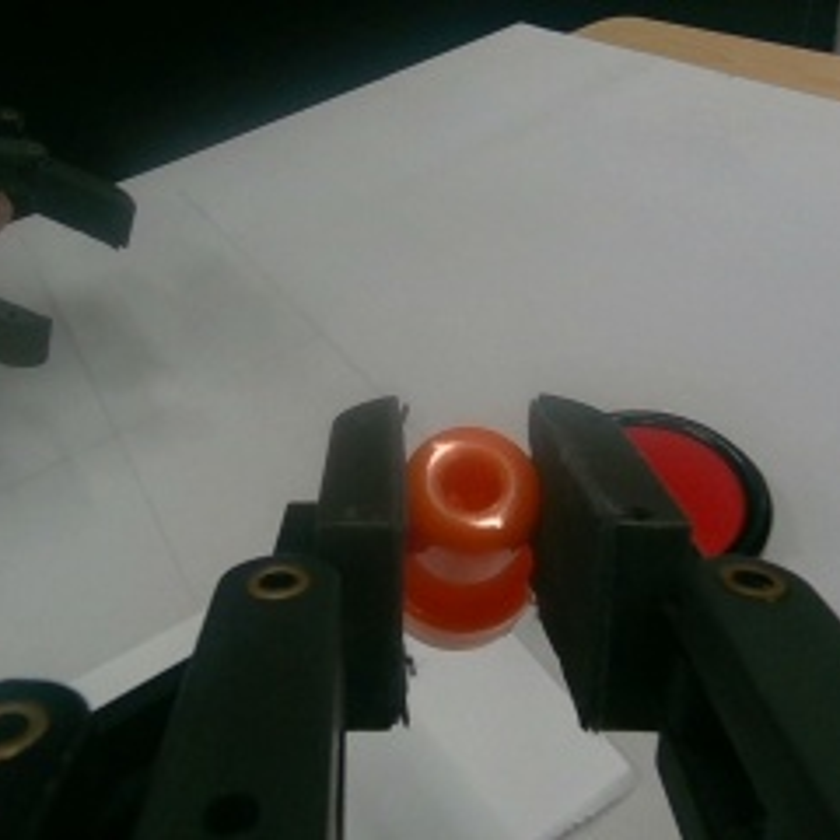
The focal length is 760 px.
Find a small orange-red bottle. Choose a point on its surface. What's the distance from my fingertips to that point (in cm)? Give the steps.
Where the fingertips would meet: at (461, 463), depth ≈ 11.2 cm
Small orange-red bottle: at (470, 477), depth ≈ 9.7 cm
Forward = object depth - fingertip depth = 9.7 - 11.2 = -1.5 cm
Right of the fingertips ≈ 0.0 cm
Down from the fingertips ≈ 0.1 cm
Distance = sqrt(forward^2 + right^2 + down^2) = sqrt((-1.5)^2 + 0.0^2 + 0.1^2) = 1.5 cm
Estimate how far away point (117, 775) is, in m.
0.062
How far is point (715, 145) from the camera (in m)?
0.380
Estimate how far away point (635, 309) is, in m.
0.295
